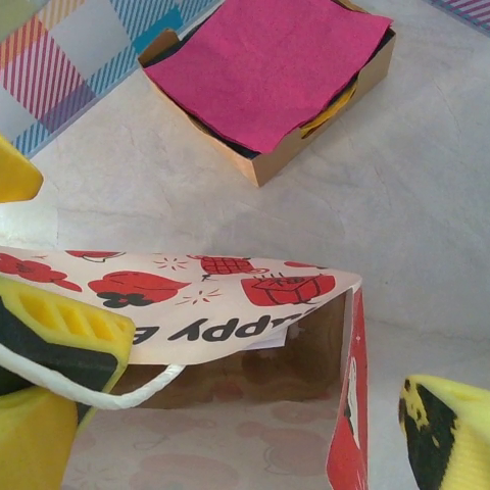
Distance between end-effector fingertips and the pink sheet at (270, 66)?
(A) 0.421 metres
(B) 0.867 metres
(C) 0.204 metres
A

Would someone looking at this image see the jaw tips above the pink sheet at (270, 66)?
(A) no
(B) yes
A

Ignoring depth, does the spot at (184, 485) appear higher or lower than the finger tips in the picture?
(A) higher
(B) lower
B

